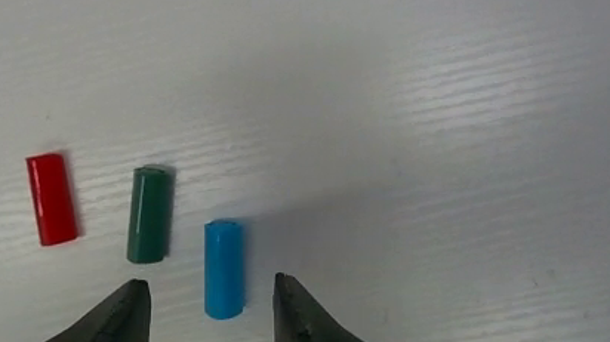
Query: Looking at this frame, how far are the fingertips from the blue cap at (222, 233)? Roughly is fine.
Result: 4 cm in a straight line.
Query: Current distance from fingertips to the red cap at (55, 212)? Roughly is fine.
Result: approx 7 cm
